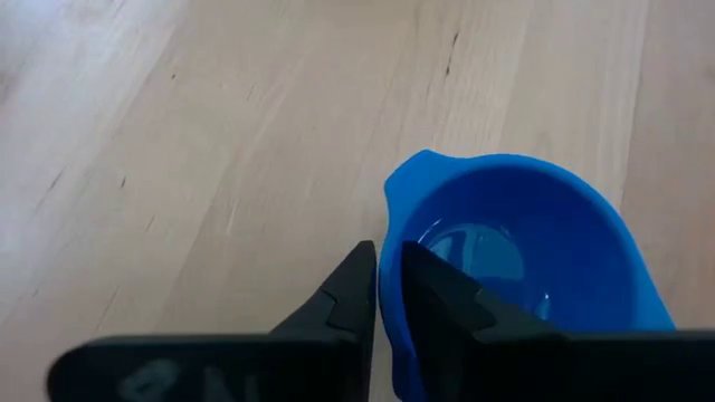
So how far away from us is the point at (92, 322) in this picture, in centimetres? about 11.6 cm
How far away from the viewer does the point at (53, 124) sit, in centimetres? about 13.6 cm
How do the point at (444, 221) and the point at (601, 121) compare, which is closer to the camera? the point at (444, 221)
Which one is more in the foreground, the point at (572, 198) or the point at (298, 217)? the point at (572, 198)
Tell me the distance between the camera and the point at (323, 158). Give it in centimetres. about 13.3 cm
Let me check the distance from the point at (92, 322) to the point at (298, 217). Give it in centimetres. about 7.5 cm
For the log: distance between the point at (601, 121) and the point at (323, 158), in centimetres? about 10.8 cm
